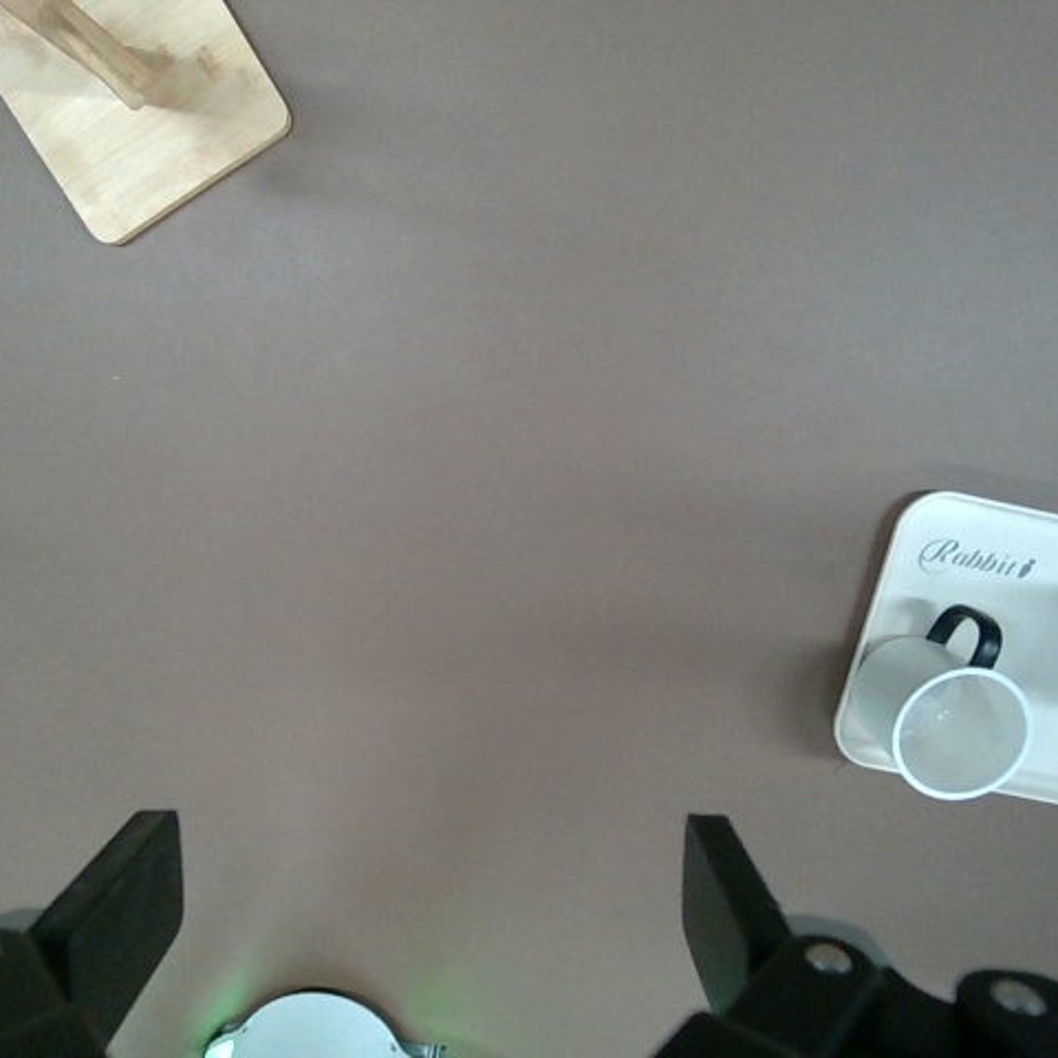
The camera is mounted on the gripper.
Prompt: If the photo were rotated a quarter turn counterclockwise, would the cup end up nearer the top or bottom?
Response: top

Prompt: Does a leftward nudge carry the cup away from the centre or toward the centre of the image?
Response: toward the centre

